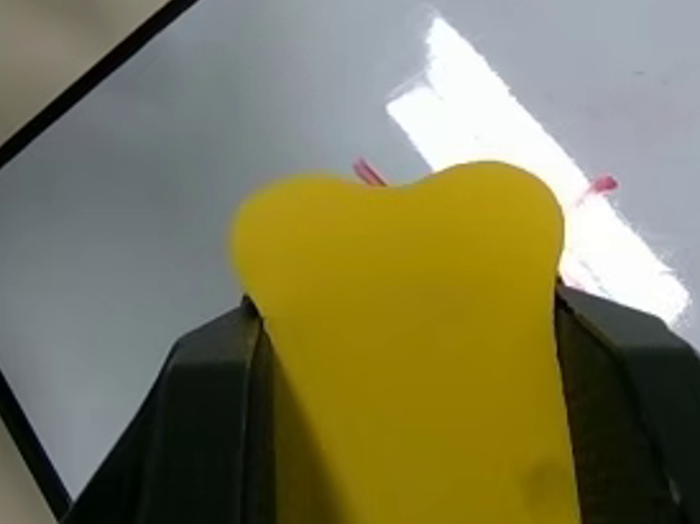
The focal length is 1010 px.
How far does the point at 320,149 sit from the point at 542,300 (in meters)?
0.11

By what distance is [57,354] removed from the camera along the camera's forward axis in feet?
0.66

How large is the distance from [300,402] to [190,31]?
5.71 inches

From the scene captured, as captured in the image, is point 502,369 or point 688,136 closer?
point 502,369

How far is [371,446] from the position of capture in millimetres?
91

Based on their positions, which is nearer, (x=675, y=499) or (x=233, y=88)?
(x=675, y=499)

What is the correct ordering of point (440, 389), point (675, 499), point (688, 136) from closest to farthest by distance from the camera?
1. point (675, 499)
2. point (440, 389)
3. point (688, 136)

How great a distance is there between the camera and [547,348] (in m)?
0.10

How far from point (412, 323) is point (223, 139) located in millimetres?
122

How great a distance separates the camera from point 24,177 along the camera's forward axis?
0.713 feet

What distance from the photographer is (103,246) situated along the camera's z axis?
0.21m

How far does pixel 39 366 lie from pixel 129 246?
30 millimetres

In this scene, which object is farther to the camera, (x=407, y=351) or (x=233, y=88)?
(x=233, y=88)

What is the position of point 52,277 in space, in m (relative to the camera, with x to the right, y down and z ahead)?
(-0.062, 0.003, 0.208)

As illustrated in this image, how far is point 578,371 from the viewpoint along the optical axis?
90 mm

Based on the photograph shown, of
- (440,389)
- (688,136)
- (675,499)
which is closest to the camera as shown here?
(675,499)

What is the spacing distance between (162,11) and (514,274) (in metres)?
0.15

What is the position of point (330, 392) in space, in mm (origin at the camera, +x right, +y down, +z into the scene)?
(-2, 12, 93)

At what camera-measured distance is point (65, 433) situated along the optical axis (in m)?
0.20

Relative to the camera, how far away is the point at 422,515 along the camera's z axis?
8.9 cm

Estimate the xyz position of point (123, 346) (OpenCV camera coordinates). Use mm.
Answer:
(-45, 17, 198)

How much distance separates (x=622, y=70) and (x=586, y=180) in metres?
0.02

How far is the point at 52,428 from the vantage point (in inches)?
7.69
